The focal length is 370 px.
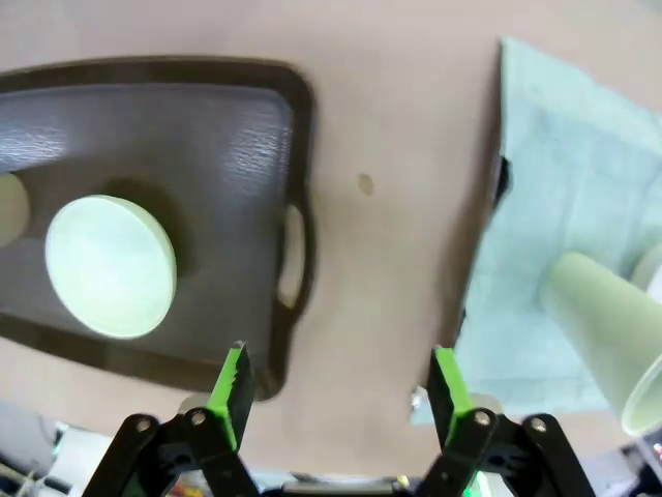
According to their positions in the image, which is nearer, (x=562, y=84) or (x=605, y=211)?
(x=562, y=84)

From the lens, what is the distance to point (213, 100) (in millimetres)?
256

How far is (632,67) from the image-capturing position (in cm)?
24.2

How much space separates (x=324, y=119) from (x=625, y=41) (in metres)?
0.299

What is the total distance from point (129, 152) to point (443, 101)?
0.820ft

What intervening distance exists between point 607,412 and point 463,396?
0.499m

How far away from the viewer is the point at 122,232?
0.241m

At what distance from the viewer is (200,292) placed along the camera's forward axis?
315mm

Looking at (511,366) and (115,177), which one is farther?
(511,366)

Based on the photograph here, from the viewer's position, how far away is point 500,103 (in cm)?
26.2

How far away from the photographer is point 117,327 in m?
0.264

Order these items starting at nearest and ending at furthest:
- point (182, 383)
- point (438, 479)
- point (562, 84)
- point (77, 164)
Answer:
point (438, 479) < point (562, 84) < point (77, 164) < point (182, 383)

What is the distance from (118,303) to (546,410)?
0.442 meters

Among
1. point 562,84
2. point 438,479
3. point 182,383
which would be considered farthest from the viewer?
point 182,383

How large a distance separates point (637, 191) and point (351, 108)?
285 mm

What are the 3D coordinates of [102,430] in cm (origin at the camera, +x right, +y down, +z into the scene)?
(-30.3, 22.9, 39.5)

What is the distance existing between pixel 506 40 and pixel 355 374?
1.071ft

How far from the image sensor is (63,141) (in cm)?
25.9

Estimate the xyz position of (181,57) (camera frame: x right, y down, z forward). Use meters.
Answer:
(-0.105, -0.137, 0.222)

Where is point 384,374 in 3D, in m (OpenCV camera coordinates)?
(0.050, 0.116, 0.356)

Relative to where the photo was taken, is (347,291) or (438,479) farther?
(347,291)

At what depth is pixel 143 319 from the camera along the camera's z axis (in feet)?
0.863

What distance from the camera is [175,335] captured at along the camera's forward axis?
1.092 feet
